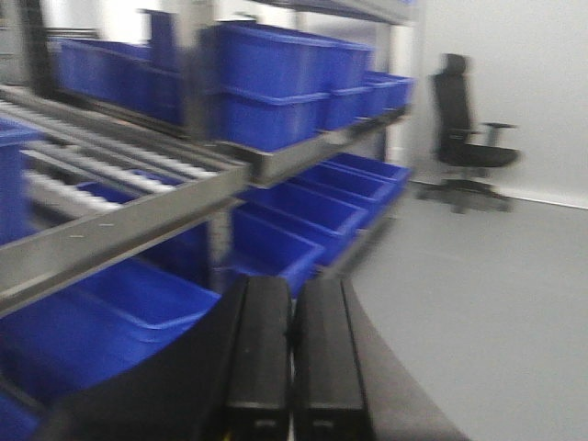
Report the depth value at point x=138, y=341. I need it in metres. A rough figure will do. ~0.89 metres
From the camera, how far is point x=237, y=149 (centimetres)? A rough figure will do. ~108 centimetres
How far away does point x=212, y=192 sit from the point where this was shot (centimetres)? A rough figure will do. ~94 centimetres
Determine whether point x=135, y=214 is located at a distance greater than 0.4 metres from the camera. yes
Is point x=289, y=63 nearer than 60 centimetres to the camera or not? no
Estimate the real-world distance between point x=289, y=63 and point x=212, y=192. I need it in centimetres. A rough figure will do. ~33 centimetres
